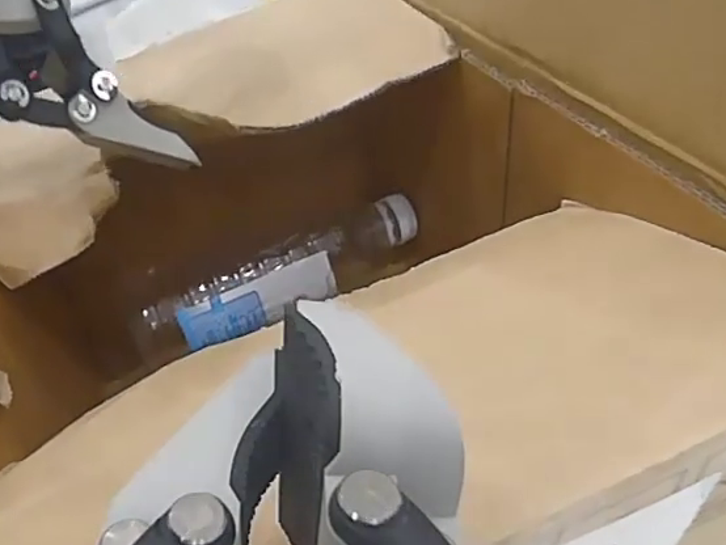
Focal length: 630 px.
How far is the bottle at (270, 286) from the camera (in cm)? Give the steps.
Physical size ≈ 17.9 cm
Opposite edges: (139, 347), (416, 219)
Size in pixels = √((416 - 139)² + (347 - 219)²) = 305 px
Depth = focal length · physical size / size in pixels = 630 · 17.9 / 305 = 37.0 cm
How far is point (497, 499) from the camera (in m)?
0.139
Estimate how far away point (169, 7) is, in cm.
236.0
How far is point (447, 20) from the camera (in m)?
0.269
